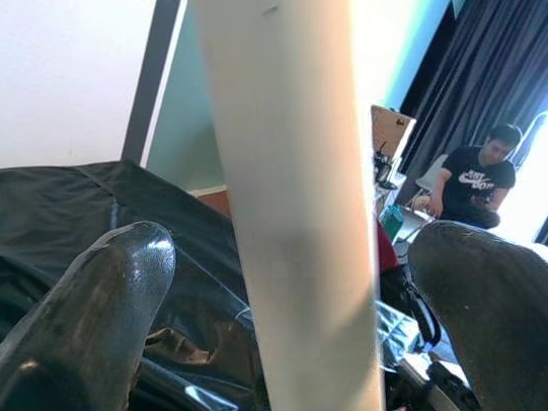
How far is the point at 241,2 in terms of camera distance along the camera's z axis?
75 millimetres

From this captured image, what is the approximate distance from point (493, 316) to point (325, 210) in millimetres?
36

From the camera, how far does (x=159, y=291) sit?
0.087m

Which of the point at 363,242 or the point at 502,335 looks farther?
the point at 363,242

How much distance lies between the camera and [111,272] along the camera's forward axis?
70mm

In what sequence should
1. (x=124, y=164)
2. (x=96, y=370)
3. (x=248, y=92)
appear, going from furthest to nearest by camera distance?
(x=124, y=164) → (x=248, y=92) → (x=96, y=370)

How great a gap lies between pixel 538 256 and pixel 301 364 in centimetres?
5.6

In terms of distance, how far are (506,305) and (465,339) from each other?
0.013 m

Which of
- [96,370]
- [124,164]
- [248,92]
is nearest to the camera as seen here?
[96,370]

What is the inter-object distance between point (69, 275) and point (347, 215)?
2.19 inches

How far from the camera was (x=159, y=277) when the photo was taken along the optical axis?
0.284 ft

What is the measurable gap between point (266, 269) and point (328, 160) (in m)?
0.028

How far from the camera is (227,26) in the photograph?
78 millimetres

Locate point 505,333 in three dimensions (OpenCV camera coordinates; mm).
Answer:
(39, 22, 70)

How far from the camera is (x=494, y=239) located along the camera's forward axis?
0.272 ft

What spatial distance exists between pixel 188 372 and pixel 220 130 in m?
0.353

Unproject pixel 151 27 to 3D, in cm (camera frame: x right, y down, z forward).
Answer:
(-26.2, -37.9, 87.0)

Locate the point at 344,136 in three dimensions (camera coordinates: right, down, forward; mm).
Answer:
(15, -14, 86)

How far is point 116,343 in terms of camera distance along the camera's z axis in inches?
2.59

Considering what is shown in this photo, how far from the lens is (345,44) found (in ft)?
0.261

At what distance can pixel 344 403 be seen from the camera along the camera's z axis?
105 mm

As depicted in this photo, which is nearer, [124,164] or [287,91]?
[287,91]
